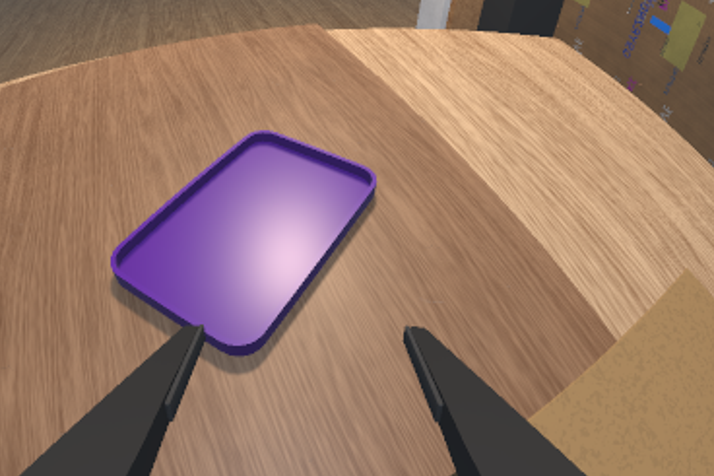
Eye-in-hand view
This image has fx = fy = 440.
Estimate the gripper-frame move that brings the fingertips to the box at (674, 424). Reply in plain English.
To touch the box at (674, 424), the robot must shift its gripper 5.4 inches to the right, 1.0 inches down and 1.7 inches back.

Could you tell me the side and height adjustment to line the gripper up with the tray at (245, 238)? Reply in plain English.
Aiming the tool tip at the tray at (245, 238) without moving forward requires 1.3 inches to the left and 0.2 inches up.

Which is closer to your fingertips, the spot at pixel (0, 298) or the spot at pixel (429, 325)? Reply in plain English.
Of the spot at pixel (0, 298) and the spot at pixel (429, 325), the one closer to the gripper's fingertips is the spot at pixel (429, 325).

